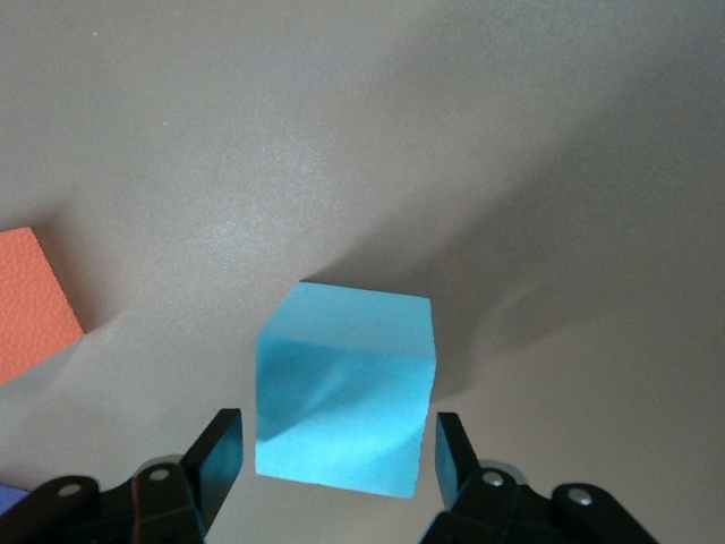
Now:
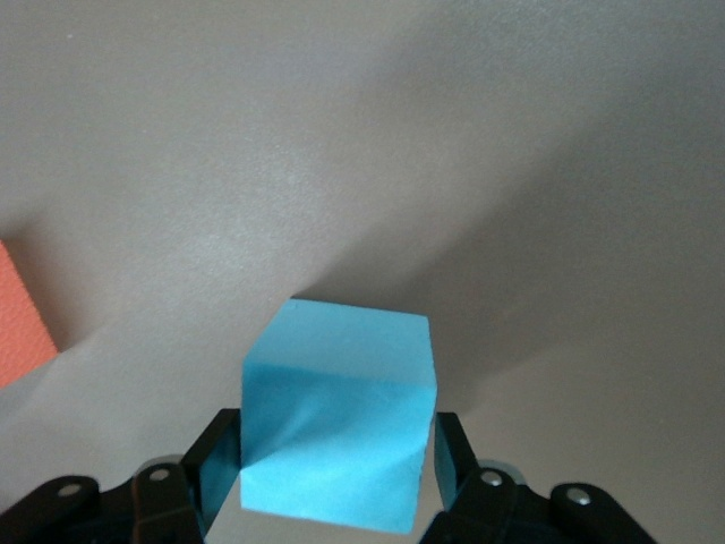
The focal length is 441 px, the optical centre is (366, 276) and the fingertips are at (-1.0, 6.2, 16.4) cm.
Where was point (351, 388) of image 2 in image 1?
[356, 361]
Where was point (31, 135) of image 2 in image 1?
[58, 128]
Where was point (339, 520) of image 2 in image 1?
[347, 485]
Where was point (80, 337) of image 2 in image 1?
[105, 319]
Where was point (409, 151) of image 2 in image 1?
[416, 141]
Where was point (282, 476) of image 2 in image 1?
[294, 443]
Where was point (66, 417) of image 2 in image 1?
[91, 395]
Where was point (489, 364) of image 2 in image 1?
[490, 344]
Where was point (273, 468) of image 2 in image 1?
[285, 435]
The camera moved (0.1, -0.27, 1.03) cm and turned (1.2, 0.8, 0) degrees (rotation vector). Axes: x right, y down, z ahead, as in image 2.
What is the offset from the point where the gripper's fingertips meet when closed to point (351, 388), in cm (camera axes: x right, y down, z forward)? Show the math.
In image 1: (356, 361)
Lens distortion: small
Without the rotation = (356, 361) rotated by (-1.2, -0.8, 0) degrees = (350, 371)
Shift in y = 371 - 388 = -17 px
Pixels from centre = 371 - 276 = 95 px
Depth = (focal length * move down - pixels from centre * move ahead) / shift = (441 * (-0.27) - 95 * 1.03) / (-17) = (-119.07 - 97.85) / (-17) = -216.92 / (-17) = 12.8 cm
Right of the camera = (x - centre x) * depth / focal length = (351 - 366) * 12.8 / 441 = -0.4 cm
Down from the camera = (y - centre y) * depth / focal length = (388 - 276) * 12.8 / 441 = 3.3 cm
Offset = (right, down, depth) - fingertips = (-0.4, 3.3, 12.8) - (-1.0, 6.2, 16.4) = (0.6, -2.9, -3.6) cm
Between the fingers? no
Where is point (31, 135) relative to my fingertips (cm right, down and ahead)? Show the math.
In image 1: (58, 128)
Lens distortion: small
Without the rotation = (58, 128) rotated by (-1.2, -0.8, 0) degrees = (51, 137)
Shift in x = 51 - 31 = 20 px
Pixels from centre = 51 - 366 = -315 px
Depth = (focal length * move right - pixels from centre * move ahead) / shift = (441 * 0.1 - (-315) * 1.03) / 20 = (44.1 - (-324.45)) / 20 = 368.55 / 20 = 18.4 cm
Right of the camera ~ -14.2 cm
Down from the camera ~ -6.0 cm
Offset = (right, down, depth) - fingertips = (-14.2, -6.0, 18.4) - (-1.0, 6.2, 16.4) = (-13.2, -12.2, 2.0) cm
Between the fingers? no
